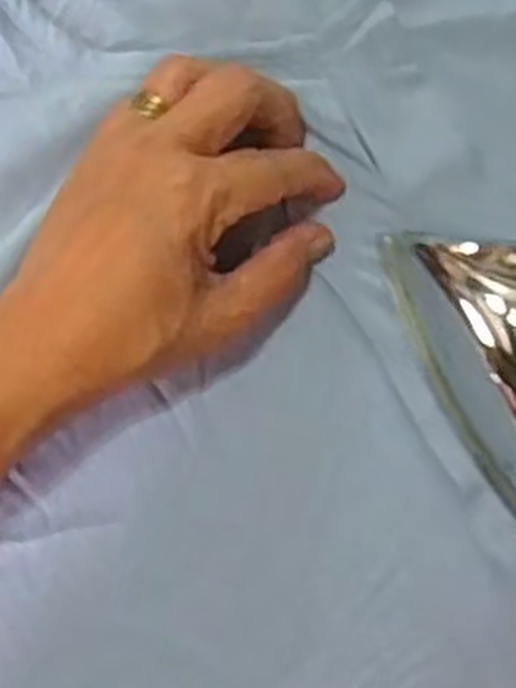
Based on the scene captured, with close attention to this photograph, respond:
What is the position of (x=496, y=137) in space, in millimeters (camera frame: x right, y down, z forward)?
(93, -81, 434)

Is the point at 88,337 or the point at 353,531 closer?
the point at 88,337

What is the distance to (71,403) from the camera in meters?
0.36

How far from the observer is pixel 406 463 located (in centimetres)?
41.5

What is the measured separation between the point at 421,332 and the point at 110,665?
164 millimetres

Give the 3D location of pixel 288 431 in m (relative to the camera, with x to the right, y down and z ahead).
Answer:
(0.011, 0.032, 0.414)

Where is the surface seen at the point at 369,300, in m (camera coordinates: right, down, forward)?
(0.041, -0.017, 0.418)

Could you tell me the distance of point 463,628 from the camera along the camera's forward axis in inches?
16.23

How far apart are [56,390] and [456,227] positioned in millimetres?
169

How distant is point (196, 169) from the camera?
1.191ft

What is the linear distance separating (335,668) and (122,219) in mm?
178

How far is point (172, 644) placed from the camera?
0.40m

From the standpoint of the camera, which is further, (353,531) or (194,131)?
(353,531)

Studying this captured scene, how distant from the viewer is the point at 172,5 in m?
0.42

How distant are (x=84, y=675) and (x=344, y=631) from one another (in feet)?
0.31

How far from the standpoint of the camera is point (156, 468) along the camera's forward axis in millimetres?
405

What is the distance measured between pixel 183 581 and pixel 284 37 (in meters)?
0.21

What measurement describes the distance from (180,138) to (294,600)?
0.17 m

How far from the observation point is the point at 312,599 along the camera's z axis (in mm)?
410

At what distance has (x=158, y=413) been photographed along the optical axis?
407 mm

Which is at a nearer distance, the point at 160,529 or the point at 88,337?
the point at 88,337
